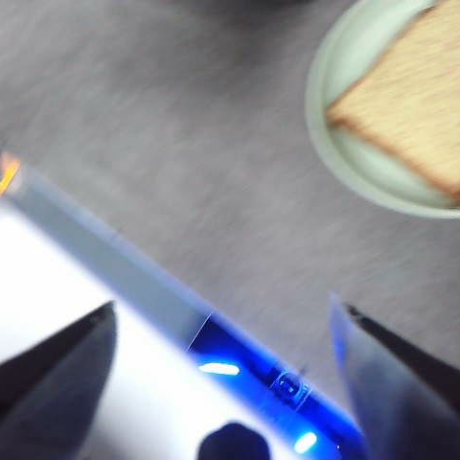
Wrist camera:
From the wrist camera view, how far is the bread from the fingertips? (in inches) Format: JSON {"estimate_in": 10.0}
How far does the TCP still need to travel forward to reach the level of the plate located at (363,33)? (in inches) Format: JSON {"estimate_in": 10.5}
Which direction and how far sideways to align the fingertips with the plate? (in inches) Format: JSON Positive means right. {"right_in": 4.3}
